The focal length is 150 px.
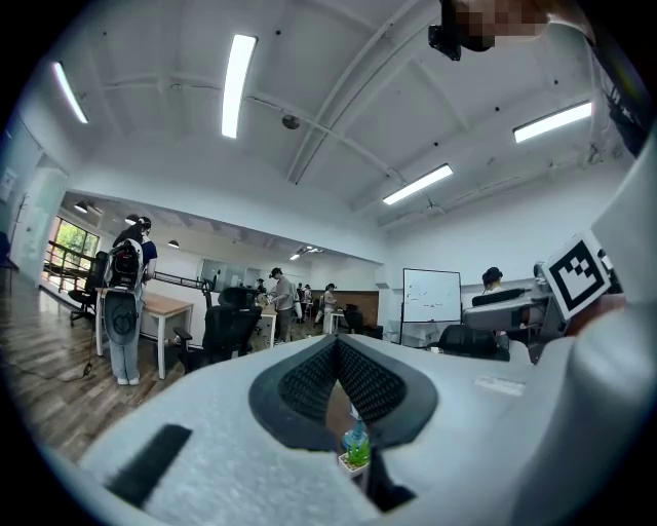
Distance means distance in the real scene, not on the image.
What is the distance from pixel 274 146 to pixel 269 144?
9.6cm

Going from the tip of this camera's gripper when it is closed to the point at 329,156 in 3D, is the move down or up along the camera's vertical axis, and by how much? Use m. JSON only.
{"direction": "up", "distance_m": 1.859}

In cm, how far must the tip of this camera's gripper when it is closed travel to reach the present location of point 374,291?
446.8

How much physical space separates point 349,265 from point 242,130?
4.81m

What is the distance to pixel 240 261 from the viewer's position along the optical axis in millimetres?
4557

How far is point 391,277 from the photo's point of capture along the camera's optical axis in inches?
148.87

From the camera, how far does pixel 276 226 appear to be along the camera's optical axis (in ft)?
8.83

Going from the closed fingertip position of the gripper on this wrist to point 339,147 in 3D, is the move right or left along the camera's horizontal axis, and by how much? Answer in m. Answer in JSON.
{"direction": "right", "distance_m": 0.120}

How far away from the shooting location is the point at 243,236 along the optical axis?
4.43m

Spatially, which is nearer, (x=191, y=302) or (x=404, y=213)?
(x=191, y=302)

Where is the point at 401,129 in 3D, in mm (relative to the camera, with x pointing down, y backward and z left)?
(-1859, -1687, -999)

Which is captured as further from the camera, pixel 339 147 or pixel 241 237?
pixel 241 237

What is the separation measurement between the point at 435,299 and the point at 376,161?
2340 mm

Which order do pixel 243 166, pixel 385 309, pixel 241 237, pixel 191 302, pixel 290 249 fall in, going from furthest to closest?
pixel 290 249, pixel 241 237, pixel 385 309, pixel 243 166, pixel 191 302

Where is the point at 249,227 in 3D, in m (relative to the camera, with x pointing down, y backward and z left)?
(-0.574, -2.448, 1.399)

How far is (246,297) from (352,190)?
3006mm

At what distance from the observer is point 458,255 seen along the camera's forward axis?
247.2 centimetres

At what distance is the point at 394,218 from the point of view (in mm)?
3529

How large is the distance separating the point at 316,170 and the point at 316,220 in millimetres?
986

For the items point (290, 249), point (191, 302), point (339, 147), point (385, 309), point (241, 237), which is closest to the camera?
point (191, 302)

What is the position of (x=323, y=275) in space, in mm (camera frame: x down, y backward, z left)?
(588, -6026, 294)

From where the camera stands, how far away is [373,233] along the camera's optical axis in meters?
3.87

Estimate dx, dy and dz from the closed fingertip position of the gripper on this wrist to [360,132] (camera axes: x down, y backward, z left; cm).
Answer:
(-194.1, -174.4, -42.2)

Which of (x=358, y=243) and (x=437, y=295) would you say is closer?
(x=437, y=295)

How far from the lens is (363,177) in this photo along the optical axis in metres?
2.76

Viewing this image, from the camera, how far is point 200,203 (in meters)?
2.04

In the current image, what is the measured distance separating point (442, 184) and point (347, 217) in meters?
2.11
